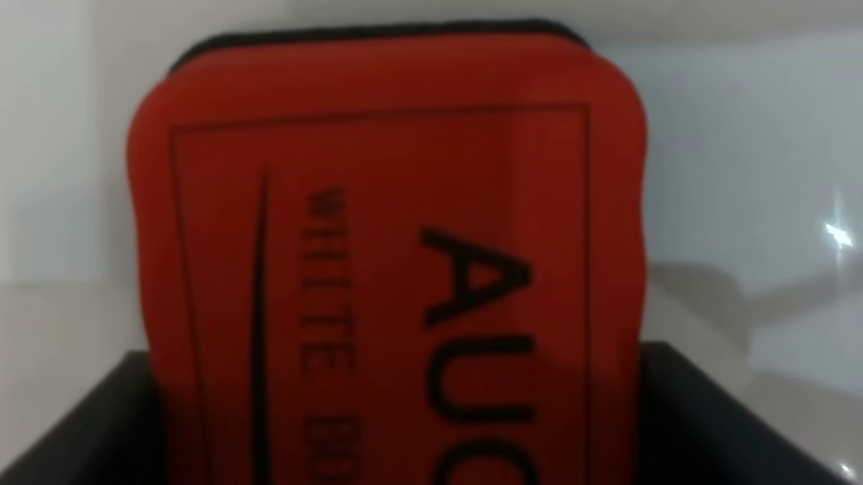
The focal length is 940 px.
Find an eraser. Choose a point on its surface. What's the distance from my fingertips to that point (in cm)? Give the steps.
Where the fingertips would meet: at (392, 391), depth ≈ 12.0 cm
Eraser: at (386, 279), depth ≈ 9.3 cm
Forward = object depth - fingertip depth = 9.3 - 12.0 = -2.7 cm
Right of the fingertips ≈ -0.1 cm
Down from the fingertips ≈ -1.8 cm
Total distance = √(forward² + right² + down²) = √((-2.7)² + (-0.1)² + (-1.8)²) = 3.2 cm
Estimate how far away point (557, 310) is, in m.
0.095
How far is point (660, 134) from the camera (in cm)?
12.8
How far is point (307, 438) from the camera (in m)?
0.097
